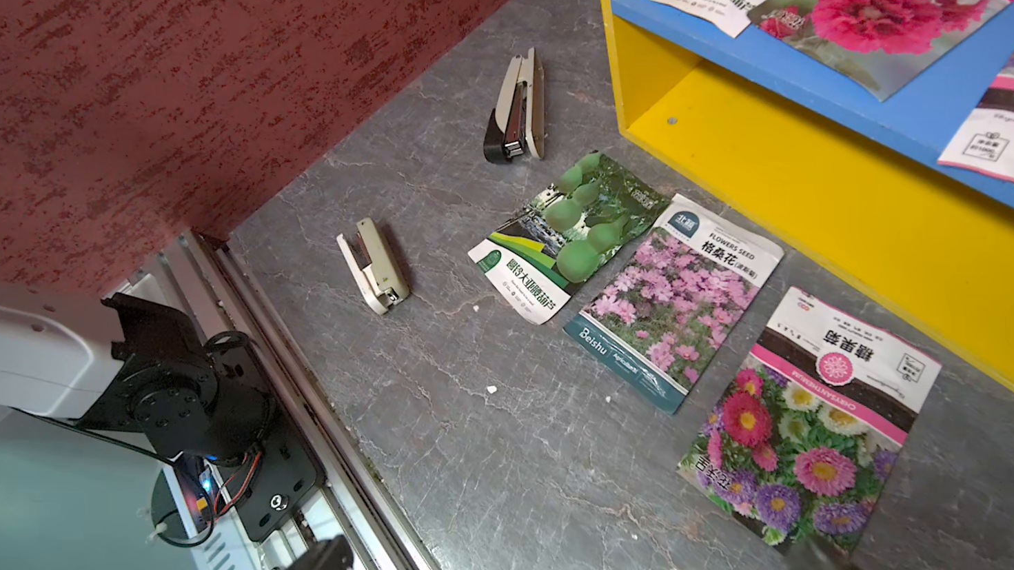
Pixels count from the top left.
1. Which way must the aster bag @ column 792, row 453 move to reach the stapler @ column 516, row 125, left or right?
Left.
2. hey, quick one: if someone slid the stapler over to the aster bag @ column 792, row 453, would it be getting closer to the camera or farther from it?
Closer.
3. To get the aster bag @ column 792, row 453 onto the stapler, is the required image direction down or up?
Up.
